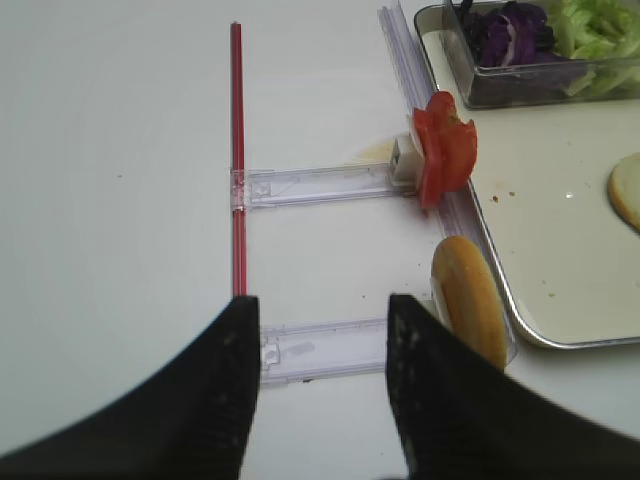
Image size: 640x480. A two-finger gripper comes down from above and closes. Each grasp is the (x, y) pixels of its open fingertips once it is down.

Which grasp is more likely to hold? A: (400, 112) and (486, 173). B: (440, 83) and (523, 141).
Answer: A

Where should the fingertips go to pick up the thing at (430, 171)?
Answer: [[373, 154], [484, 139]]

